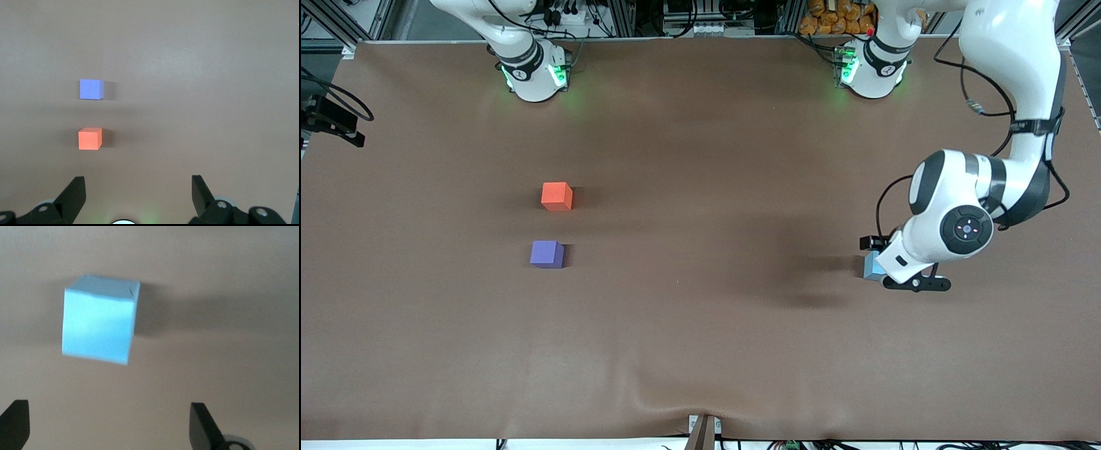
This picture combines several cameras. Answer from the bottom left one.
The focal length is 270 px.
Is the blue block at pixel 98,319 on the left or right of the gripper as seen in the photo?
Going by the photo, left.
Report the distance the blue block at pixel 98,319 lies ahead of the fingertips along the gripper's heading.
Approximately 6.2 centimeters.
